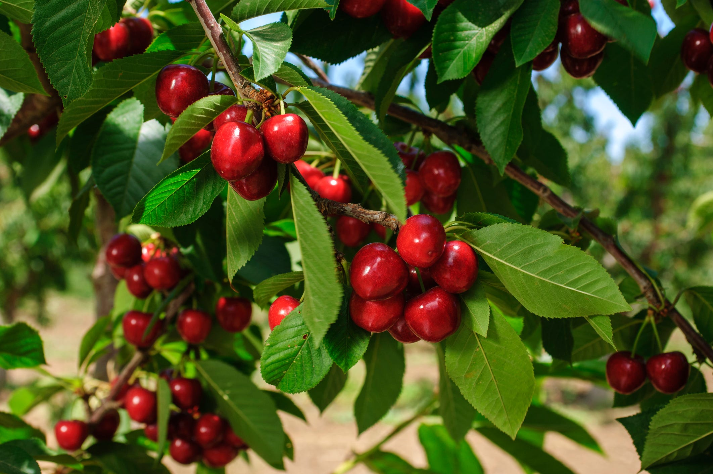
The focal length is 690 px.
**Question:** What depth does the camera see the cluster of cherries seen at (654, 369) at, in inches?
**Answer:** 16.6

**Question:** the depth at the cherry seen at (237, 151), in inches?
**Answer:** 10.8

**Question:** how far away is the green leaf seen at (547, 272) from the camera in this shot
Answer in inches.
**Answer:** 11.7

**Question:** Report the depth value at point (351, 329). Answer in inches.
**Answer:** 11.8

